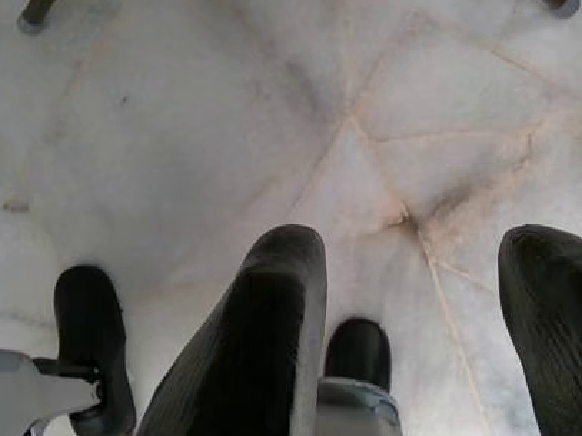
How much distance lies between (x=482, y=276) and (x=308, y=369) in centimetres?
59.1

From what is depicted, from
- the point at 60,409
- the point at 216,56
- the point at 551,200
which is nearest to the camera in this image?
the point at 60,409

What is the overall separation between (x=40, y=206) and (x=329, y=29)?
0.404 metres

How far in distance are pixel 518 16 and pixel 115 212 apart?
0.524 meters

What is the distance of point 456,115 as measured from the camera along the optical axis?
64.4 centimetres

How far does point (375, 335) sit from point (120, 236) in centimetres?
31.6

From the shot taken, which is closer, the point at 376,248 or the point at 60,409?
the point at 60,409

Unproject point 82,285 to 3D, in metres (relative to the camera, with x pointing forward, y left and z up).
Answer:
(0.668, 0.234, -0.075)

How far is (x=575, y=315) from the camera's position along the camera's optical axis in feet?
0.224

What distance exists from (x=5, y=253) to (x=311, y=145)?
388mm

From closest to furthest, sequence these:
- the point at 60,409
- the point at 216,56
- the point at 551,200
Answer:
the point at 60,409, the point at 551,200, the point at 216,56

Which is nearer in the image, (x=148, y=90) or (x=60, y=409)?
(x=60, y=409)

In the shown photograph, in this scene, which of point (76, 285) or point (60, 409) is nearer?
point (60, 409)

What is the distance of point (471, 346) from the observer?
621 mm

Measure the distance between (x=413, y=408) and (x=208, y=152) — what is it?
0.371 m

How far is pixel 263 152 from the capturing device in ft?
2.206

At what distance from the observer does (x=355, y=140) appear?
2.158ft

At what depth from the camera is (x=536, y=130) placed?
630mm

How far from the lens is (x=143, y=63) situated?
704mm

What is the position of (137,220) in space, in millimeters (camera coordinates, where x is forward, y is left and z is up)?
(689, 178, -3)

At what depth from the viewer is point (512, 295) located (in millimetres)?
92

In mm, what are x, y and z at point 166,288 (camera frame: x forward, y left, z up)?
(679, 142, -80)

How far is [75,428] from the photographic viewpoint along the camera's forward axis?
640 mm
